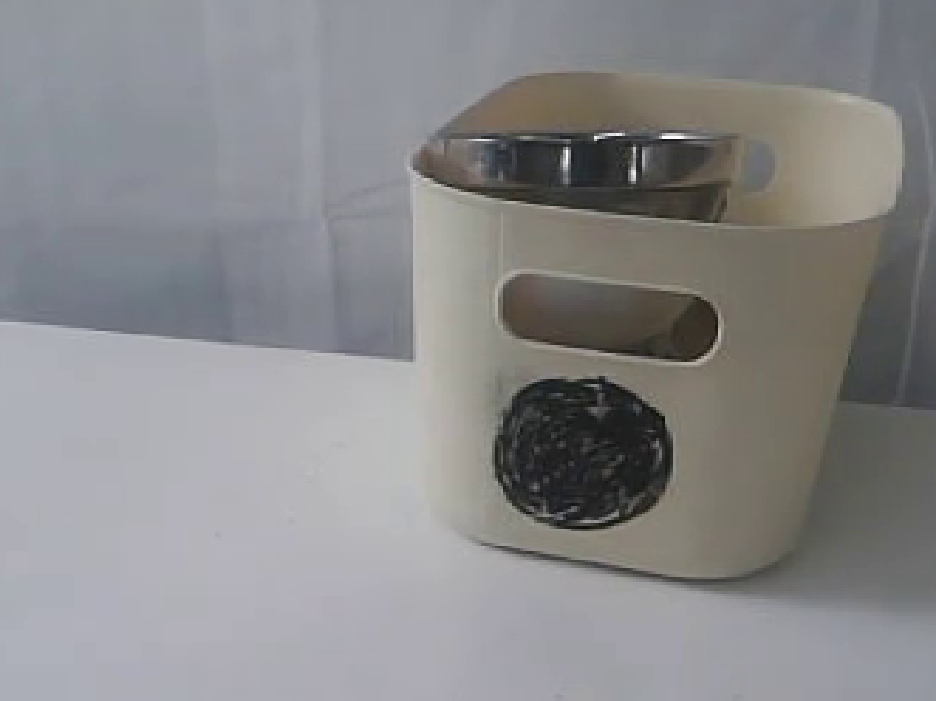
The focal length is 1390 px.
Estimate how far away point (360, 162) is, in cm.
82.9
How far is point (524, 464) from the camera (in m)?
0.586
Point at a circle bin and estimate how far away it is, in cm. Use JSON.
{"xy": [646, 368], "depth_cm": 55.0}
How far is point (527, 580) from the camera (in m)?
0.591
